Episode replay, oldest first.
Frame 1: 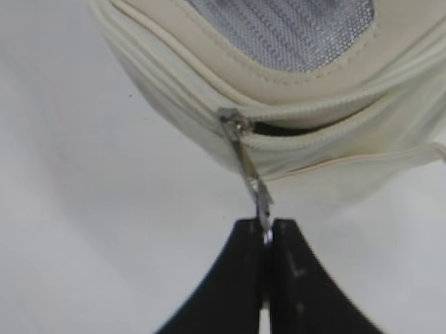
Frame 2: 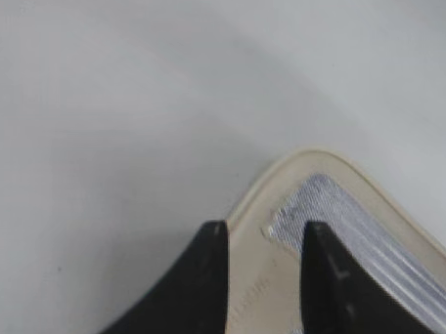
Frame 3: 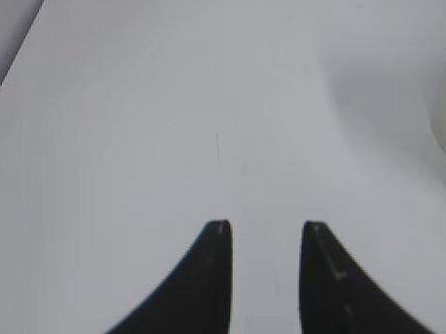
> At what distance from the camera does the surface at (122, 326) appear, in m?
Around 0.078 meters.
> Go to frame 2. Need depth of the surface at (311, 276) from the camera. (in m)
Around 0.103 meters.
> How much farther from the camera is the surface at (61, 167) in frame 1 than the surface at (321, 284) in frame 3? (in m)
0.258 meters.
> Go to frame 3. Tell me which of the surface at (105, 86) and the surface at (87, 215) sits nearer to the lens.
The surface at (87, 215).
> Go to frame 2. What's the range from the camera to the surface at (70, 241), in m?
Around 0.381 meters.
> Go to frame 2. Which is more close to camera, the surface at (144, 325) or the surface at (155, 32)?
The surface at (144, 325).
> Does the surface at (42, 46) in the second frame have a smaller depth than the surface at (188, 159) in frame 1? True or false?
False.
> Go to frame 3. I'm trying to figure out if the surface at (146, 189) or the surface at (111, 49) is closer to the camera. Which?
The surface at (146, 189).
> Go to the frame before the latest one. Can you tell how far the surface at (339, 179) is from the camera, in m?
Around 0.405 meters.
